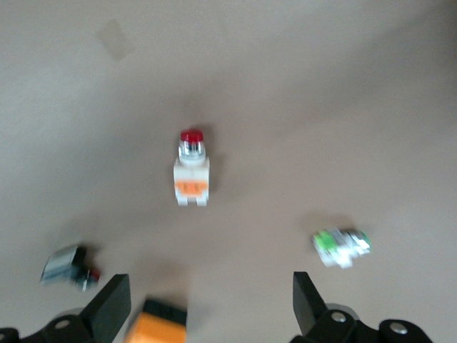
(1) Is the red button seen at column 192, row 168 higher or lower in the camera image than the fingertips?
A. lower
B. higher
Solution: B
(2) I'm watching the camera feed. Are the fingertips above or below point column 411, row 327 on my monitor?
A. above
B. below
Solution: A
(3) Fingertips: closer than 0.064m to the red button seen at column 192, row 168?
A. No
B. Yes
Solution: A
